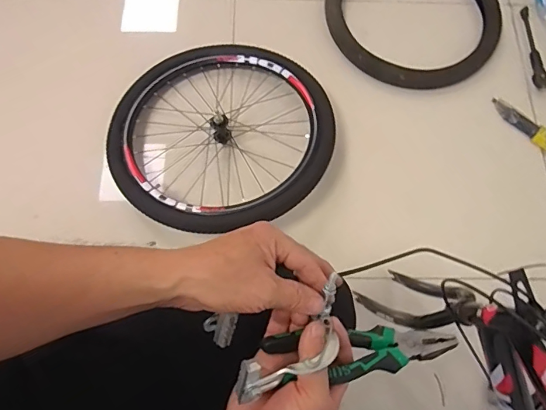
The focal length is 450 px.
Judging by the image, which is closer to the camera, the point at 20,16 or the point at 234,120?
the point at 234,120

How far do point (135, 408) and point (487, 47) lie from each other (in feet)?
3.96

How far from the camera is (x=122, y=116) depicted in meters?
1.09

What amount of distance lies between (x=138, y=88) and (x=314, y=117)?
0.45m

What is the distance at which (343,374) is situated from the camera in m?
0.40

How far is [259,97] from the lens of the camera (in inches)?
44.38

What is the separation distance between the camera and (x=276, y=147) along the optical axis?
41.96 inches

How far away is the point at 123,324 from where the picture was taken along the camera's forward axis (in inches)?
20.02

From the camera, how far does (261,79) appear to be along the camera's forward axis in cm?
115.2

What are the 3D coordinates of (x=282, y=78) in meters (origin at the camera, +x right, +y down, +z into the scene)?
(0.024, -0.317, 1.141)

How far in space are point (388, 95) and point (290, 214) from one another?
411 mm

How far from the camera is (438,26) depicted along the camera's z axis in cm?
124.0

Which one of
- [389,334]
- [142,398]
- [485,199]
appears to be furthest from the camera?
[485,199]

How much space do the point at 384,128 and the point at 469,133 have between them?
219 mm

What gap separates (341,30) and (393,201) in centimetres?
50.9

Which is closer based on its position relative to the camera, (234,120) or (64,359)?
(64,359)

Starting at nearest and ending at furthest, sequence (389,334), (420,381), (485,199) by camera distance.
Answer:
1. (389,334)
2. (420,381)
3. (485,199)

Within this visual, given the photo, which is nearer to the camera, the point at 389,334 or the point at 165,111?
the point at 389,334

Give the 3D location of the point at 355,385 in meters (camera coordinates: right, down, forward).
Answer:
(0.185, 0.403, 1.020)

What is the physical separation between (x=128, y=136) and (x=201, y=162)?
0.18 meters

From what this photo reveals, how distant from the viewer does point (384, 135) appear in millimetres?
1119

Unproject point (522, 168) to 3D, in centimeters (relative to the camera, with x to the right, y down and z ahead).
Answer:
(62.2, -9.2, 113.0)

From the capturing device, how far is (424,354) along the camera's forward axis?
1.419ft
